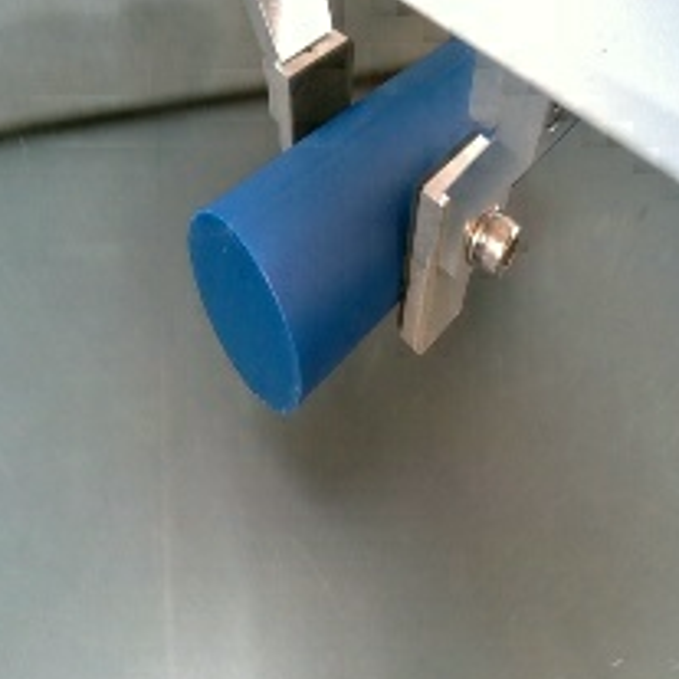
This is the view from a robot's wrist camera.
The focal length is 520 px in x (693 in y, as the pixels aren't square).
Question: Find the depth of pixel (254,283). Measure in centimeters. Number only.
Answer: 11.1

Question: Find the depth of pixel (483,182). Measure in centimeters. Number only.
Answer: 11.2

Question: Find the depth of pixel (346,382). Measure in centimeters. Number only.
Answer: 17.9

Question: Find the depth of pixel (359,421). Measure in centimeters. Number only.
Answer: 17.1

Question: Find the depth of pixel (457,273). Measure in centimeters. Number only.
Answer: 12.0

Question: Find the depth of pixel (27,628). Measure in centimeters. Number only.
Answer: 13.6

